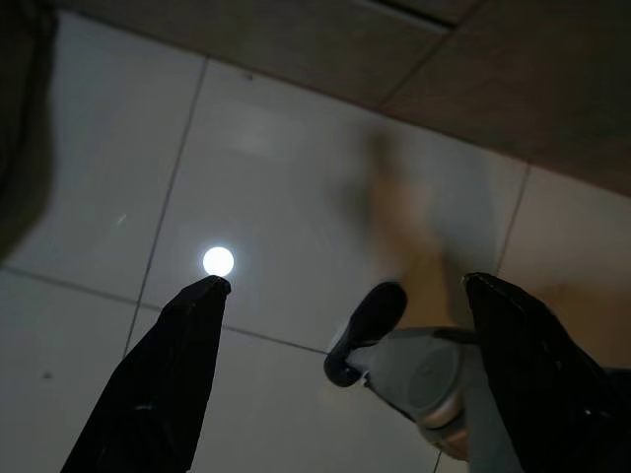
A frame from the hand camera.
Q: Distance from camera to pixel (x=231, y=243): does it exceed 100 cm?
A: No
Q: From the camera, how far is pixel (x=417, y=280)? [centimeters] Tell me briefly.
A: The distance between the lens and pixel (x=417, y=280) is 64.3 cm.
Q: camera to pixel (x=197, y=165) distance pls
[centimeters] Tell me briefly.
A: By my estimate, pixel (x=197, y=165) is 60.4 cm from the camera.
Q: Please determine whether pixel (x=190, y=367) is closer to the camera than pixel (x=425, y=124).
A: Yes
